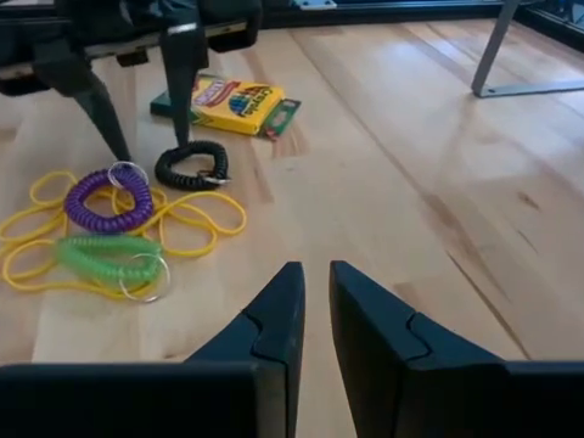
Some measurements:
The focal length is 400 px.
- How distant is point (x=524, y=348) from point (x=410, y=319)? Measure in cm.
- Around 15.8cm
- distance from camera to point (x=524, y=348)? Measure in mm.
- Around 194mm
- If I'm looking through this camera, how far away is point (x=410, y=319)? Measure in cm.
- Around 7.3cm
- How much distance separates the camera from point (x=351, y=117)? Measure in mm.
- Around 346mm
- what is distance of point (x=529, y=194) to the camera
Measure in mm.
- Around 280mm
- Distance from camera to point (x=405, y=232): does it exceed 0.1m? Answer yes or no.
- Yes
